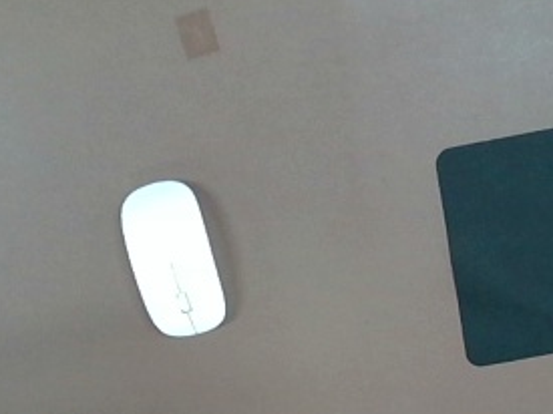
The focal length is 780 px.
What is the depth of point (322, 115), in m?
0.543
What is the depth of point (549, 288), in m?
0.566
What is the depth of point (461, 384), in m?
0.584
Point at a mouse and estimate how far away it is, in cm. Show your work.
Pixel: (165, 236)
Edges: (151, 184), (192, 333)
Size in pixels = sqrt((192 - 151)^2 + (333 - 184)^2) = 155 px
Actual size ≈ 11.1 cm
Distance from the camera = focal length * actual size / size in pixels = 780 * 11.1 / 155 = 55.9 cm
